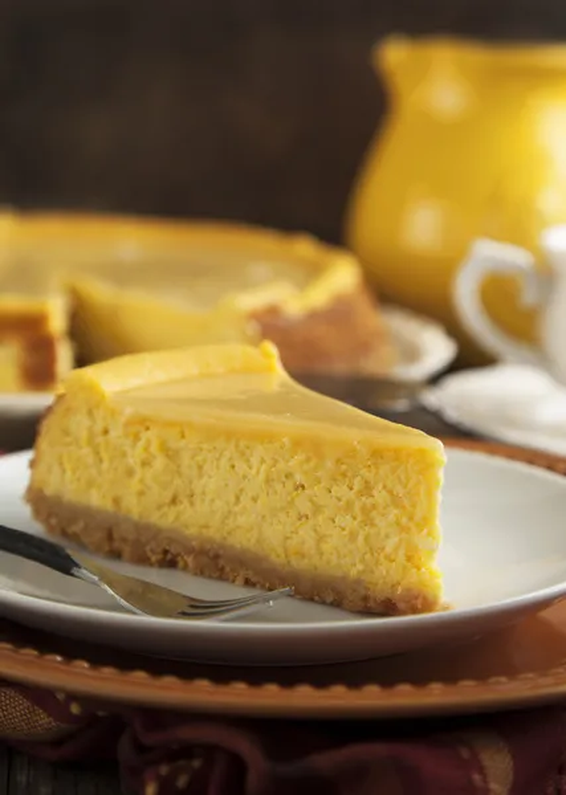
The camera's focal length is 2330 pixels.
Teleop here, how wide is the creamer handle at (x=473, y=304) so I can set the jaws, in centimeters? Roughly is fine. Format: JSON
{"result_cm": 3}

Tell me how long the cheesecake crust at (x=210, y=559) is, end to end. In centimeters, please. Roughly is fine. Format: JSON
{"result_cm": 11}

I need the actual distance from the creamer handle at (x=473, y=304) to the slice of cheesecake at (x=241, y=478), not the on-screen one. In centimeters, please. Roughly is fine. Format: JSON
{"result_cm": 28}

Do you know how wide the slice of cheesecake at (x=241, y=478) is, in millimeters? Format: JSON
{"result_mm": 61}

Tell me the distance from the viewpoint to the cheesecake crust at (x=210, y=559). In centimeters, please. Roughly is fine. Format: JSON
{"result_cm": 60}

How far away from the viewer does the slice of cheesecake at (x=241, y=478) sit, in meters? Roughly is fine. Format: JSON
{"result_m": 0.60}

